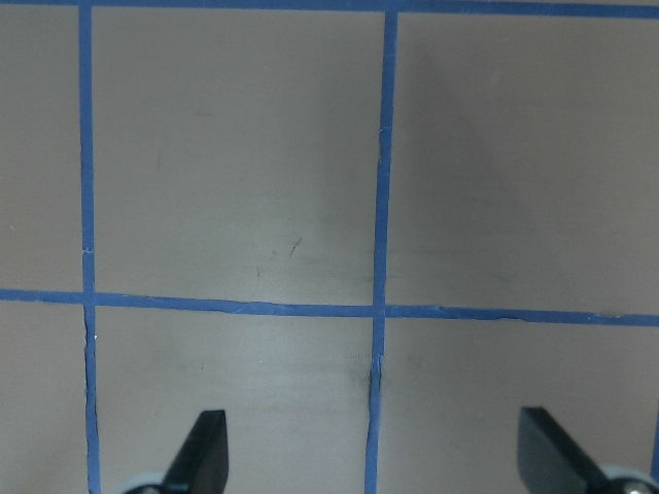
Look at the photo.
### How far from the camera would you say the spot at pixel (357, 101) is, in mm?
It's about 374 millimeters away.

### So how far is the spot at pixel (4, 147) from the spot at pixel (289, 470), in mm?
Somewhere around 359 millimeters.

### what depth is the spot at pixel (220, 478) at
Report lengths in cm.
That's 13.8 centimeters.

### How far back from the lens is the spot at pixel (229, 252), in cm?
I'd estimate 39.0 centimeters.

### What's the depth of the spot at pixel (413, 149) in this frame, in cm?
Depth: 37.7 centimeters.

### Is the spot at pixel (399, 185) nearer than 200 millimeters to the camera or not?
No

